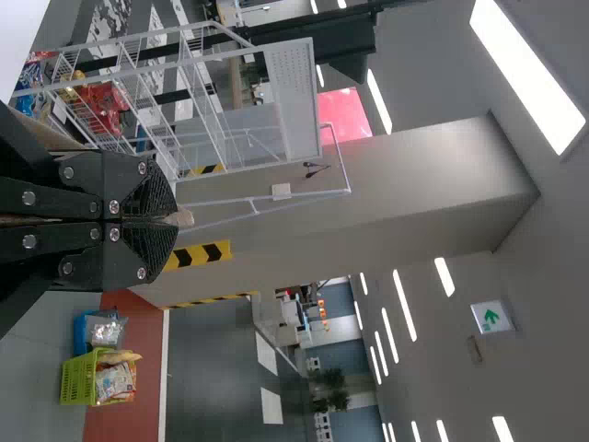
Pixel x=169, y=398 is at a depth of 9 feet.
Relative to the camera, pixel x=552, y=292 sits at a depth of 7 feet.
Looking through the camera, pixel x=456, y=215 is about 7 feet away.
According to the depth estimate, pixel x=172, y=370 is 10 feet from the camera.
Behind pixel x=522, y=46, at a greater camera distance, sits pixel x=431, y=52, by 4 feet.
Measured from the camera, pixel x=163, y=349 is 9 feet away.
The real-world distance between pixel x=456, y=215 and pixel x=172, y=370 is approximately 8 feet.
